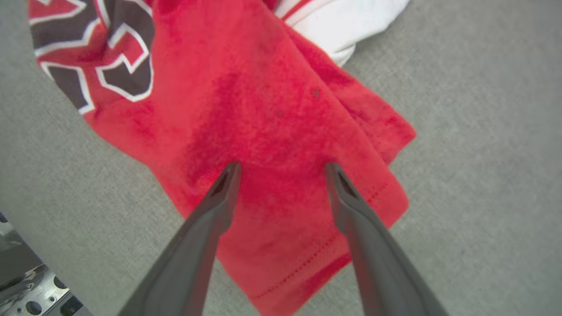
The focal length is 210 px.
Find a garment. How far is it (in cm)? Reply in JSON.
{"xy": [196, 82], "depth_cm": 10.2}
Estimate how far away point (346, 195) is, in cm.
8.5
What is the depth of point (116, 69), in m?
0.109
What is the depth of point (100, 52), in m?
0.106
